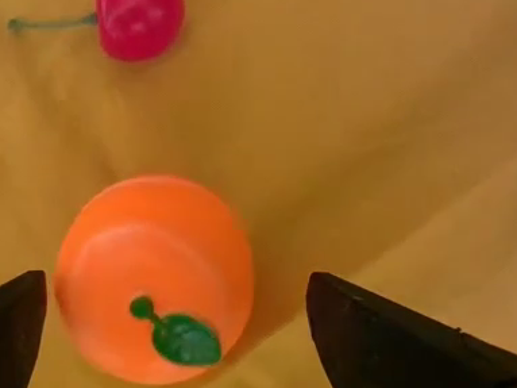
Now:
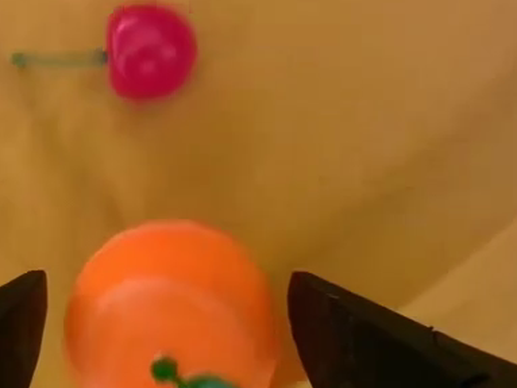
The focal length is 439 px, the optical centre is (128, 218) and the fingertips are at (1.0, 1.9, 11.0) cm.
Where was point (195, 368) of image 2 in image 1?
[170, 308]
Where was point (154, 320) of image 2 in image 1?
[134, 265]
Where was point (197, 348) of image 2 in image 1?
[172, 289]
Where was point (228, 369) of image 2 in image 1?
[202, 310]
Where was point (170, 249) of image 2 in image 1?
[154, 202]
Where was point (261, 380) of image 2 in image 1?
[235, 323]
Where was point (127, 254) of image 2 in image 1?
[113, 207]
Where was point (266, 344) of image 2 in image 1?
[242, 292]
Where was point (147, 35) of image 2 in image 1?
out of view
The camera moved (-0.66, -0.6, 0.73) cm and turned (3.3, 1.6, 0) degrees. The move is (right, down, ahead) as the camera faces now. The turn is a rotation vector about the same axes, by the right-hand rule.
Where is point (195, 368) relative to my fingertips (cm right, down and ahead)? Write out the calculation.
Same point in image 1: (170, 308)
Lens distortion: small
Without the rotation = (170, 308) rotated by (-3.3, -1.6, 0) degrees = (158, 334)
Parallax in x = 158 - 195 = -37 px
Pixels from centre = 158 - 128 = 30 px
Depth = (focal length * move right - pixels from centre * move ahead) / parallax = (439 * (-0.66) - 30 * 0.73) / (-37) = (-289.74 - 21.9) / (-37) = -311.64 / (-37) = 8.4 cm
Right of the camera = (x - centre x) * depth / focal length = (195 - 128) * 8.4 / 439 = 1.3 cm
Down from the camera = (y - centre y) * depth / focal length = (368 - 218) * 8.4 / 439 = 2.9 cm
From the fingertips = (right, down, depth) - fingertips = (1.3, 2.9, 8.4) - (1.0, 1.9, 11.0) = (0.3, 1.0, -2.6) cm
Between the fingers? maybe
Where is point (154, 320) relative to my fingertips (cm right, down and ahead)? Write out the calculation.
Same point in image 1: (134, 265)
Lens distortion: small
Without the rotation = (134, 265) rotated by (-3.3, -1.6, 0) degrees = (122, 291)
Parallax in x = 122 - 154 = -32 px
Pixels from centre = 122 - 128 = -6 px
Depth = (focal length * move right - pixels from centre * move ahead) / parallax = (439 * (-0.66) - (-6) * 0.73) / (-32) = (-289.74 - (-4.38)) / (-32) = -285.36 / (-32) = 8.9 cm
Right of the camera = (x - centre x) * depth / focal length = (154 - 128) * 8.9 / 439 = 0.5 cm
Down from the camera = (y - centre y) * depth / focal length = (320 - 218) * 8.9 / 439 = 2.1 cm
From the fingertips = (right, down, depth) - fingertips = (0.5, 2.1, 8.9) - (1.0, 1.9, 11.0) = (-0.5, 0.2, -2.1) cm
Between the fingers? yes
